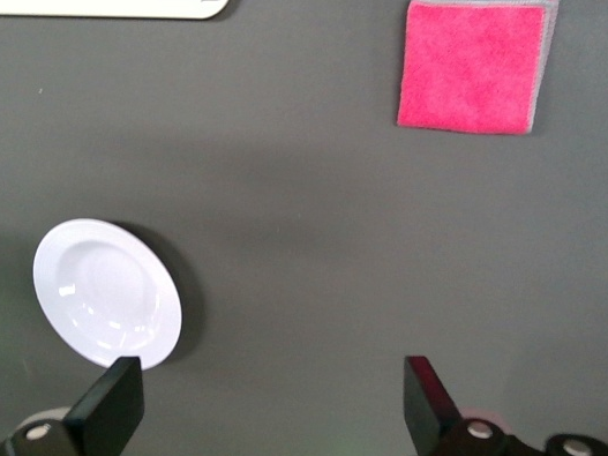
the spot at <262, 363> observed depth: 23.4 inches
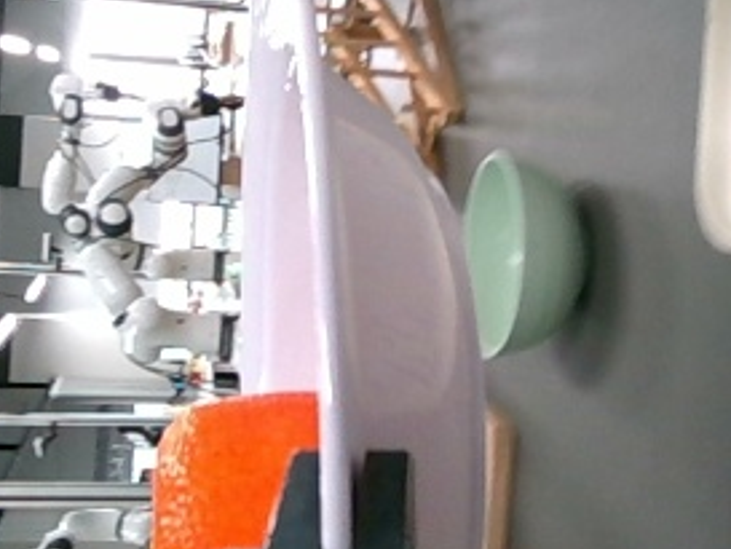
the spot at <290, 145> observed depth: 11.4 inches
